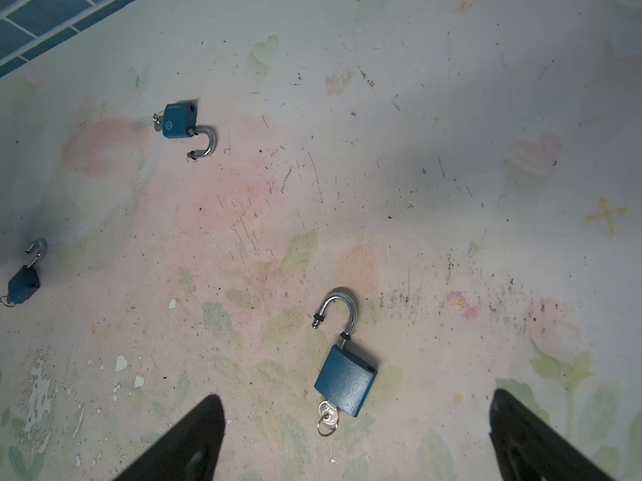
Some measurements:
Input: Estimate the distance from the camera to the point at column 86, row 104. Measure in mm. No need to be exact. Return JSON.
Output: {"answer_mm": 437}
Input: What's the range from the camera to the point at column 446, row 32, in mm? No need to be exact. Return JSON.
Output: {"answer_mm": 247}
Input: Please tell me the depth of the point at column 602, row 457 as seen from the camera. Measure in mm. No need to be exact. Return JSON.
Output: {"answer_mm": 163}
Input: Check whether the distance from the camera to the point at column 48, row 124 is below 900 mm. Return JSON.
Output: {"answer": true}
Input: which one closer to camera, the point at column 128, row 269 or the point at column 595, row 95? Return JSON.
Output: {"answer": "point at column 595, row 95"}
